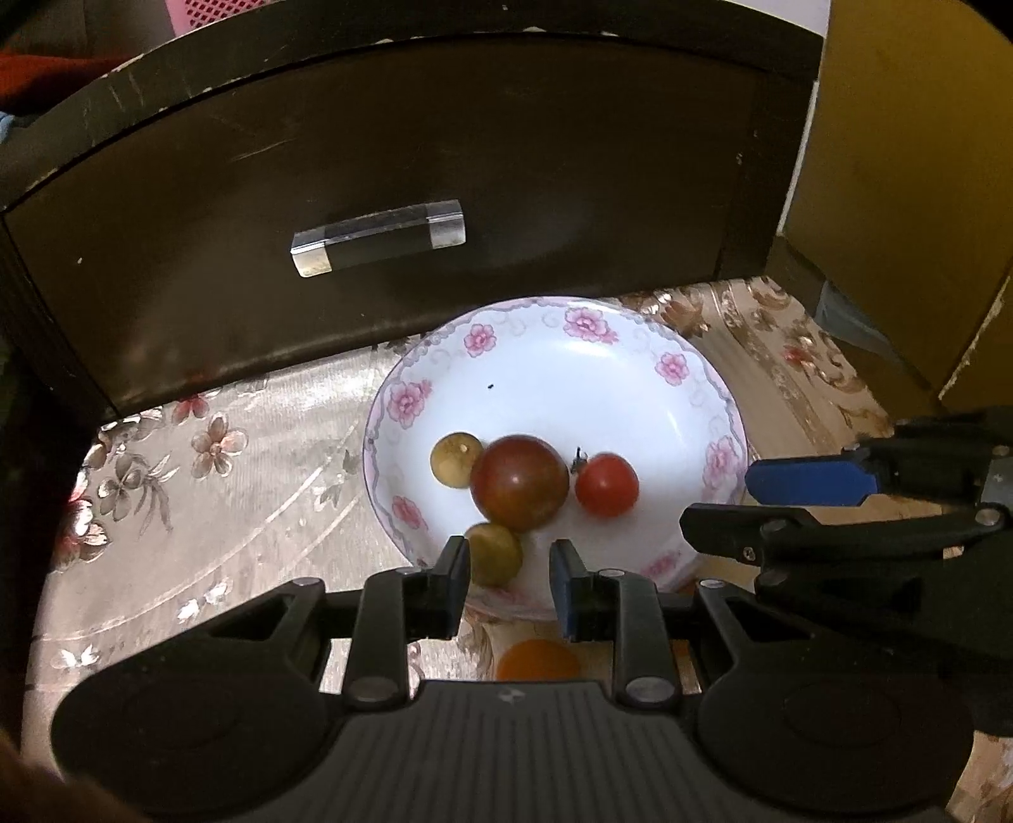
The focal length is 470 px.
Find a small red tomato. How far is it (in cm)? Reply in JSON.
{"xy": [606, 485], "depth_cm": 20.1}
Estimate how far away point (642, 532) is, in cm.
21.0
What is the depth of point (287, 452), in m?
0.25
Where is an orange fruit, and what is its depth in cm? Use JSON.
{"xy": [539, 659], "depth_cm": 16.3}
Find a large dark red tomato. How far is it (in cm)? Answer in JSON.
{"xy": [520, 483], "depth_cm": 18.9}
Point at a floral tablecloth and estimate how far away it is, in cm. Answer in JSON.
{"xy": [209, 469], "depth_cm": 24.1}
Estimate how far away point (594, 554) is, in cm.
20.6
